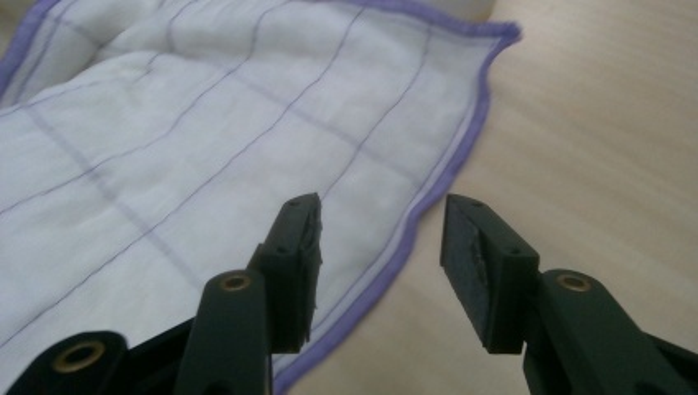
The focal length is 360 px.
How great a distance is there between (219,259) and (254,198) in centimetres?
3.1

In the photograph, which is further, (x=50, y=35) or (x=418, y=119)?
(x=50, y=35)

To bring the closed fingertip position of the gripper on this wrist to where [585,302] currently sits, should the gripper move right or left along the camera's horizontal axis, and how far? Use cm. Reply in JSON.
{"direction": "right", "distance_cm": 3.2}

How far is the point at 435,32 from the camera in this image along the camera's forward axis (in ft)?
0.639

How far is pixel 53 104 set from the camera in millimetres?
196

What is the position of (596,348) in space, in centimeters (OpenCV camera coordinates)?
(3.6, 2.2, 5.1)

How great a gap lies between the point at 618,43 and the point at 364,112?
14.6cm

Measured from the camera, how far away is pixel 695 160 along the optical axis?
0.163 meters

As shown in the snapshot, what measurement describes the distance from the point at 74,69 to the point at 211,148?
108mm

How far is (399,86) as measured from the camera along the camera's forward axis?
0.620 feet

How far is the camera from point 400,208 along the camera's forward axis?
0.521 ft

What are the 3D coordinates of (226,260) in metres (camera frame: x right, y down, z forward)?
(-0.052, 0.027, 0.152)

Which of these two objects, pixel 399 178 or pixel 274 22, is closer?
pixel 399 178

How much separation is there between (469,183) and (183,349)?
0.445ft

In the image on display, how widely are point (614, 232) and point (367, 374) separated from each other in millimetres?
118

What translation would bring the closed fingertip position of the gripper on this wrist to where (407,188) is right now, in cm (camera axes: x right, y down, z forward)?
(1.8, -1.1, 5.1)

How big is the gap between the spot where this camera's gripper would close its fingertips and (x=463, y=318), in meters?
0.059

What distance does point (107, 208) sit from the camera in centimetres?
16.6

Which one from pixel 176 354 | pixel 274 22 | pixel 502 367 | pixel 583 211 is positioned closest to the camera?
pixel 176 354

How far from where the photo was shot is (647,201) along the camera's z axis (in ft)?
0.509

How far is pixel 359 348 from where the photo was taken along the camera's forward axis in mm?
135

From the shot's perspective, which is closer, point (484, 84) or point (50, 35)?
point (484, 84)

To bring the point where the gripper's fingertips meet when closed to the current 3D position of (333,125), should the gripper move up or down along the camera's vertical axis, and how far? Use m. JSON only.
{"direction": "up", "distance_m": 0.042}

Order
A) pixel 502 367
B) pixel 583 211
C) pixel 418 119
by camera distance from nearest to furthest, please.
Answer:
pixel 502 367, pixel 583 211, pixel 418 119

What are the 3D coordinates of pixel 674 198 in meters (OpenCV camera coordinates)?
(0.142, 0.000, 0.155)

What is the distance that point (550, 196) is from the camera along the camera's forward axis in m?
0.158
